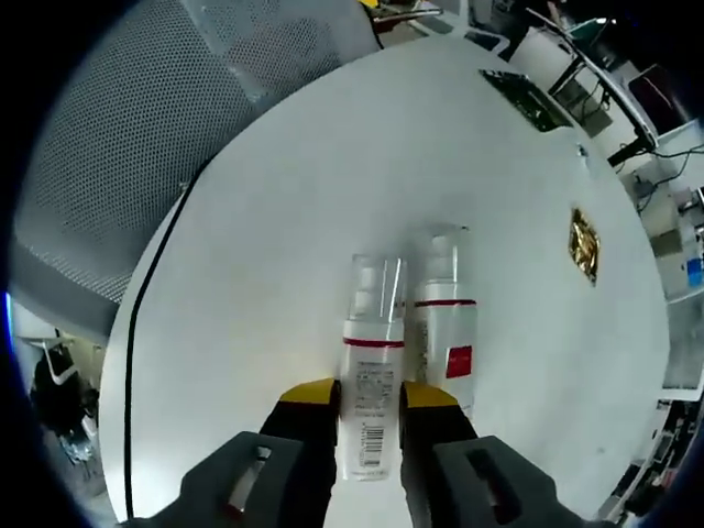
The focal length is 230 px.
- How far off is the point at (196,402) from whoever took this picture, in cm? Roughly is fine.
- Close to 11cm.
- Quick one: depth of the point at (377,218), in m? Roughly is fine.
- Roughly 0.14m.
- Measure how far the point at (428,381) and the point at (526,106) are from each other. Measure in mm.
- Approximately 321mm.
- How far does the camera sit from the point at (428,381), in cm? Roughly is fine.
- Approximately 10cm.
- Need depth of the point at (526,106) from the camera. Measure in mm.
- 179mm, roughly.
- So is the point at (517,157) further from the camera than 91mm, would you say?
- Yes.
